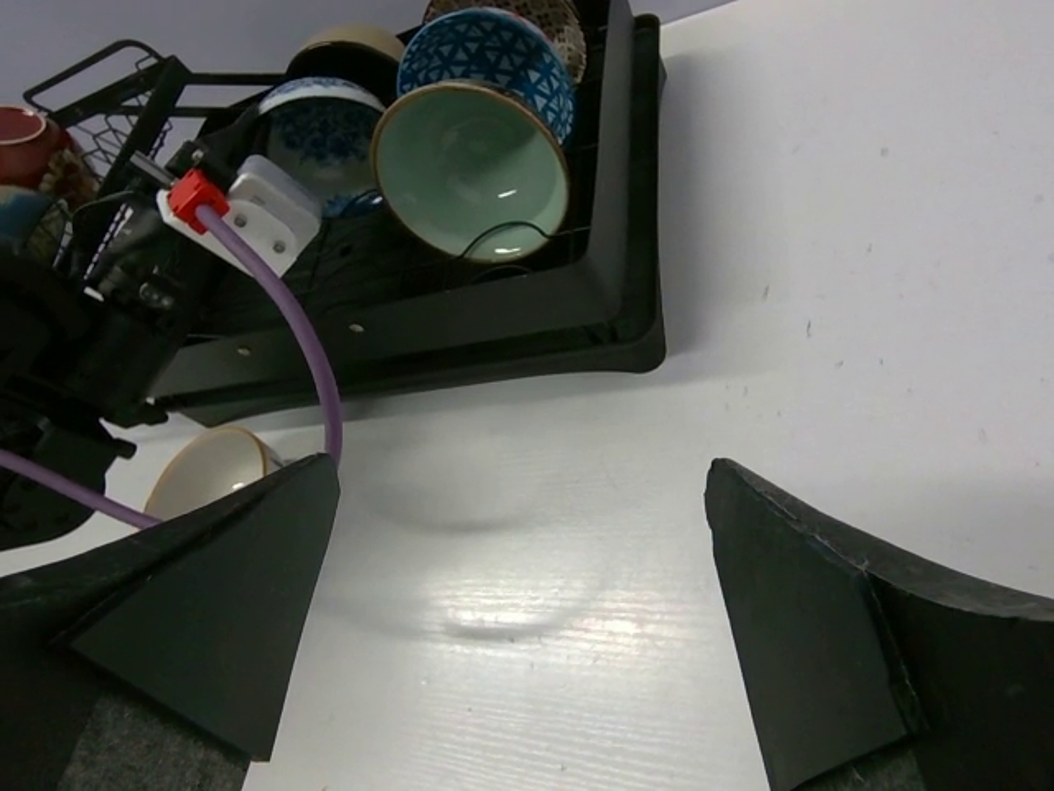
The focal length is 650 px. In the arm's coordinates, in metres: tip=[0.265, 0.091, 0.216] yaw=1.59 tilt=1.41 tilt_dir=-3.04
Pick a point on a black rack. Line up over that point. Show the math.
Black rack: at (407, 317)
Going straight down, the gripper lands at: (716, 628)
Offset right in the image ≈ -0.138 m
Offset up in the image ≈ 0.166 m
Image right, in the arm's axes = (cos(yaw), sin(yaw)) = (cos(1.59), sin(1.59)) = (-0.019, 1.000)
Image up, in the arm's axes = (-sin(yaw), cos(yaw)) = (-1.000, -0.019)
Move = offset right · image right + offset up · image up = -0.138 · (-0.019, 1.000) + 0.166 · (-1.000, -0.019) = (-0.163, -0.141) m
Goal = tip + move = (0.265, 0.091) + (-0.163, -0.141) = (0.102, -0.050) m
Length of the move = √((-0.163)² + (-0.141)²) = 0.216 m
Lined up before the move (within 0.02 m)? 0.216 ≥ 0.02, so no
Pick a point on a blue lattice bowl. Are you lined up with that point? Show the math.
Blue lattice bowl: at (485, 45)
Going straight down, the gripper lands at: (716, 628)
Offset right in the image ≈ -0.069 m
Offset up in the image ≈ 0.316 m
Image right, in the arm's axes = (cos(yaw), sin(yaw)) = (cos(1.59), sin(1.59)) = (-0.019, 1.000)
Image up, in the arm's axes = (-sin(yaw), cos(yaw)) = (-1.000, -0.019)
Move = offset right · image right + offset up · image up = -0.069 · (-0.019, 1.000) + 0.316 · (-1.000, -0.019) = (-0.315, -0.075) m
Goal = tip + move = (0.265, 0.091) + (-0.315, -0.075) = (-0.050, 0.016) m
Length of the move = √((-0.315)² + (-0.075)²) = 0.324 m
Lined up (within 0.02 m)? 0.324 ≥ 0.02, so no
